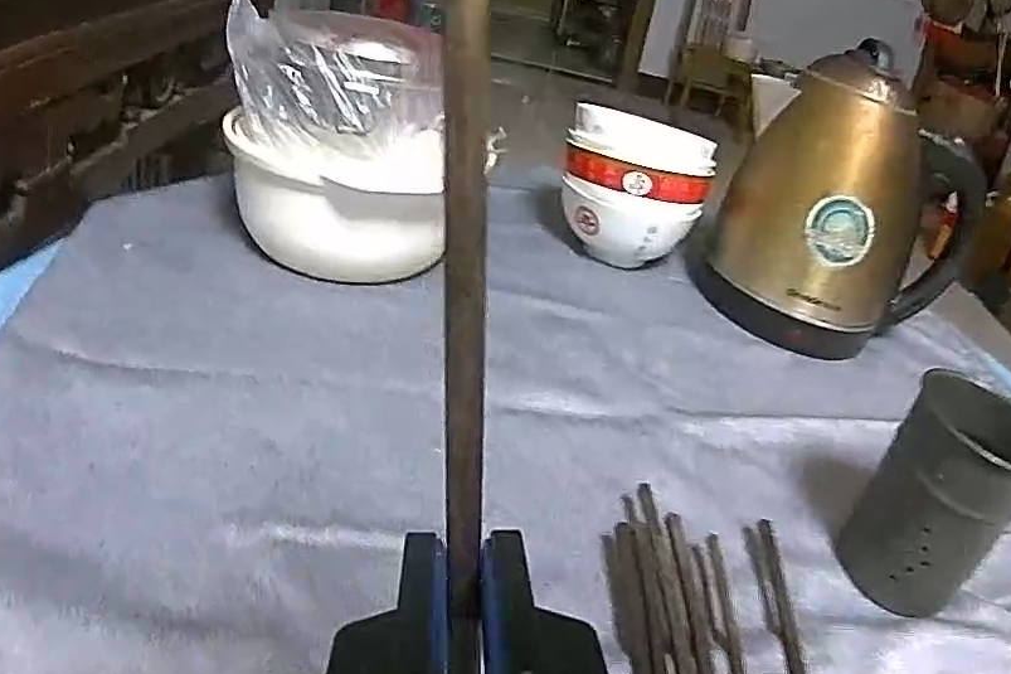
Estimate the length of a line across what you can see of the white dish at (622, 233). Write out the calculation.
Real span ~ 9.3 cm
Edges: (564, 215), (681, 240)
Apparent span = sqrt((681 - 564)**2 + (240 - 215)**2) = 120 px
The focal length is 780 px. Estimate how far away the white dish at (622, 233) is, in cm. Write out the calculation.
Depth = focal length * real span / apparent span = 780 * 9.3 / 120 = 60.5 cm
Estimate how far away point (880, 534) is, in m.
0.327
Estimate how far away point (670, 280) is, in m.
0.603
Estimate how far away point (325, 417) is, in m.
0.381
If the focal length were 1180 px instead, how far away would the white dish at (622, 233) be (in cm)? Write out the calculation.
Depth = focal length * real span / apparent span = 1180 * 9.3 / 120 = 91.5 cm
